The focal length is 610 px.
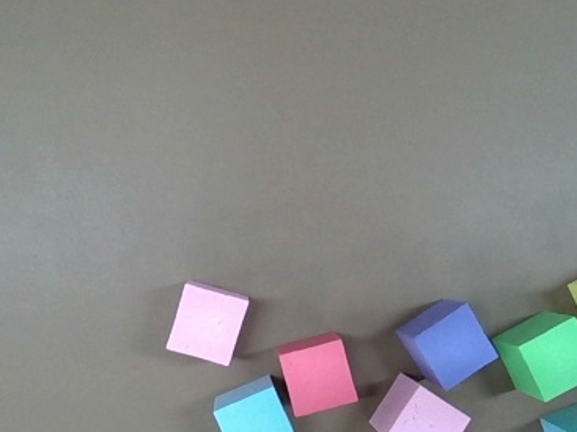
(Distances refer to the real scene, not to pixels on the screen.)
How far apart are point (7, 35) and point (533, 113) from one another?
53.2cm

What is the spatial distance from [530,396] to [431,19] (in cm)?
39.8

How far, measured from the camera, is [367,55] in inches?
25.02

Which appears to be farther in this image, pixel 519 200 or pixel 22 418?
pixel 519 200

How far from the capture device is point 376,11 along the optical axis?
0.640m

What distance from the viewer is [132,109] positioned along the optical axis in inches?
23.98

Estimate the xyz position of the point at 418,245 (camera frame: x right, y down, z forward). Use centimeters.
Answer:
(13.2, 3.1, 62.6)

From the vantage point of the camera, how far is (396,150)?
631 mm

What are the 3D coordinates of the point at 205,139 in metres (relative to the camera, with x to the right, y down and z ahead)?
(-0.083, -0.075, 0.614)

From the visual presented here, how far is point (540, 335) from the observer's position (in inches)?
22.58

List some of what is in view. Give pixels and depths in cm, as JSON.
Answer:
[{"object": "red block", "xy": [315, 374], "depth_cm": 54.7}, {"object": "blue block", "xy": [255, 424], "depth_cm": 53.8}, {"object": "pink block", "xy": [420, 421], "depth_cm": 55.0}]

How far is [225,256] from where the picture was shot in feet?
1.991

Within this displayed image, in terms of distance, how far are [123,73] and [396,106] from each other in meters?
0.274

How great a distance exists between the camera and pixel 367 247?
2.037 ft

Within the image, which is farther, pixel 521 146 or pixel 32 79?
pixel 521 146

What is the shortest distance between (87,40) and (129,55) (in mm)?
44

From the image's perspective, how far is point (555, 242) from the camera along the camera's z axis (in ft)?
2.098

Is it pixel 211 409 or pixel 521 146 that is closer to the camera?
pixel 211 409
